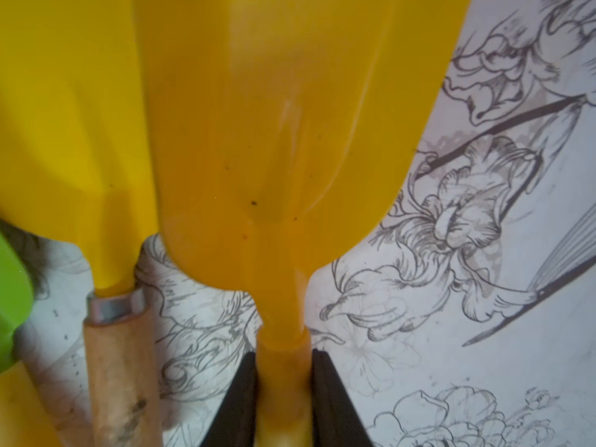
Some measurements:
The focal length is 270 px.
How far is the point at (164, 392) from me, looking through this camera? [meters]
Answer: That's 0.122 m.
How far is the point at (415, 365) from me, looking through this camera? [meters]
Answer: That's 0.146 m.
How far is the point at (154, 385) from me, looking through this camera? [meters]
Answer: That's 0.099 m.
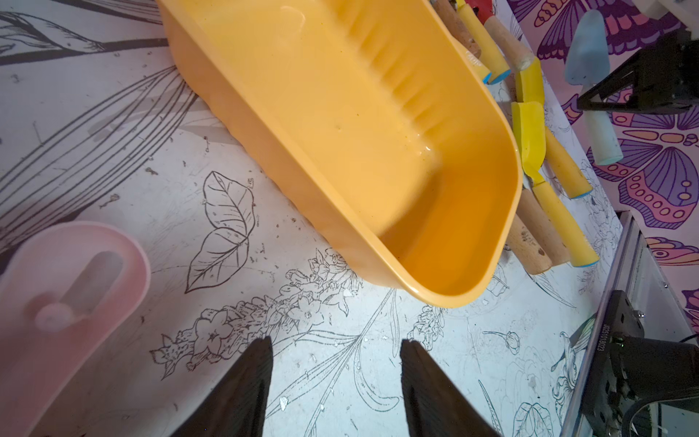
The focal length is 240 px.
How far is the point at (402, 97) from me, looking through this camera? [meters]
Answer: That's 0.215 m.
How far is the point at (617, 39) from me, looking through this camera? [meters]
Answer: That's 0.371 m.
How far is the point at (118, 144) from me, looking through this camera? [meters]
Answer: That's 0.131 m.
